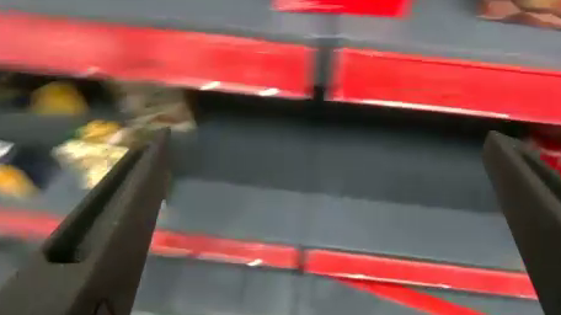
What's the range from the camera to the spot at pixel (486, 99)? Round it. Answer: 32 centimetres
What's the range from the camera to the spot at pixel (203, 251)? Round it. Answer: 61 centimetres
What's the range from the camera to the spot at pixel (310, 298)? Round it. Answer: 92 centimetres
